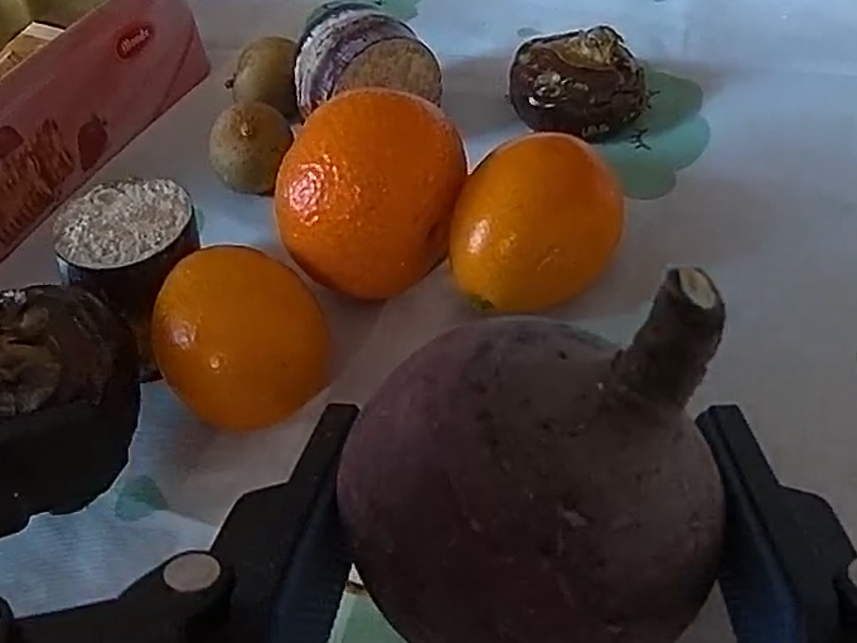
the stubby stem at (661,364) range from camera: 8 cm
